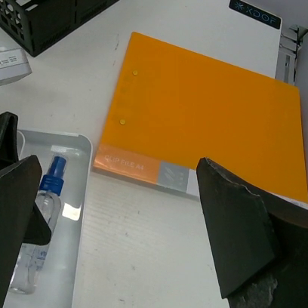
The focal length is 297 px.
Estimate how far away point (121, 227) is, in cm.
36.8
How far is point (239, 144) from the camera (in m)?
0.443
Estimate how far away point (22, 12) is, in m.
0.365
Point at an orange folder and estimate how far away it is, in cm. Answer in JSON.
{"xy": [206, 127], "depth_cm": 44.3}
